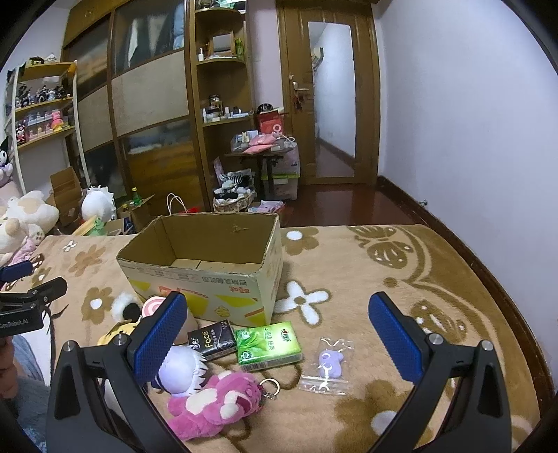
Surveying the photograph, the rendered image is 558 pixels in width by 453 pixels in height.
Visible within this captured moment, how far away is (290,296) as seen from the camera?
1.102 feet

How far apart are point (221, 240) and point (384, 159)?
2.044 meters

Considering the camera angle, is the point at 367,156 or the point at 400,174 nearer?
the point at 400,174

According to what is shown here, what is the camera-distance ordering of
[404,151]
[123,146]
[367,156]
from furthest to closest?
1. [367,156]
2. [404,151]
3. [123,146]

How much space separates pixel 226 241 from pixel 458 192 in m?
1.320

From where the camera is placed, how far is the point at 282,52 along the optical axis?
138.8 cm

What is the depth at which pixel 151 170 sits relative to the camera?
55.00 inches

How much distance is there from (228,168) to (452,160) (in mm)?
1579

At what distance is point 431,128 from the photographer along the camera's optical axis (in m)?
1.080

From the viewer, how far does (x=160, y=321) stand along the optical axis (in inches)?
3.00

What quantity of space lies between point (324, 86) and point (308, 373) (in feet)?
6.805

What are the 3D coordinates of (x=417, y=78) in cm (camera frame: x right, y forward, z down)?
(102.2, 102.9, -112.0)

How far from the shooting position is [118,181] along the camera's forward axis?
1448 mm

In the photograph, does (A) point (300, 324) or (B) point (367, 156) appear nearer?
(A) point (300, 324)

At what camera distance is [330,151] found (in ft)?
6.380

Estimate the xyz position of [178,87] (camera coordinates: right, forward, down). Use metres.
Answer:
(-0.637, 1.041, -0.915)

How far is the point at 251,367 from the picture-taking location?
0.215m
